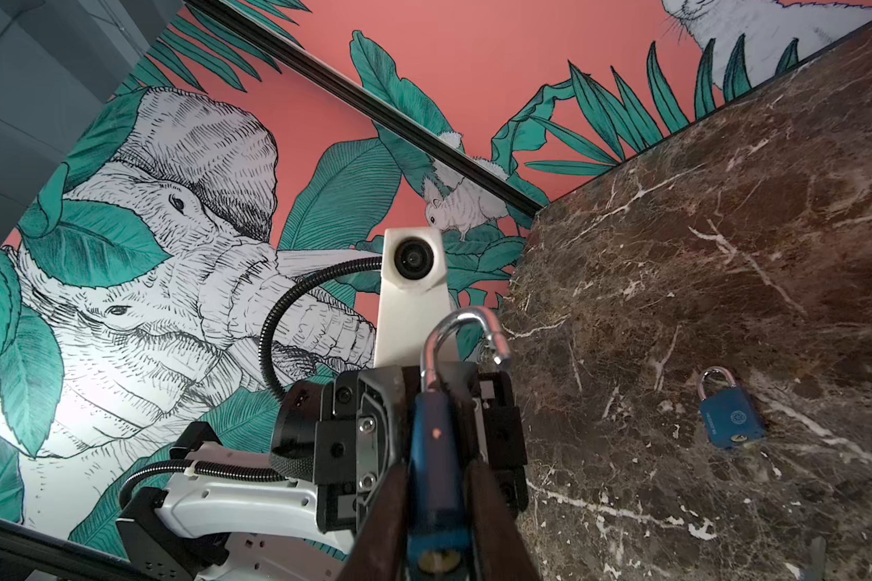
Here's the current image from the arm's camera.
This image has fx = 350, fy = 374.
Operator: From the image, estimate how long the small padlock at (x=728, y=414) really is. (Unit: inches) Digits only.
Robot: 2.6
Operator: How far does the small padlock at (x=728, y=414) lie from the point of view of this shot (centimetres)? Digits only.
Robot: 28.3
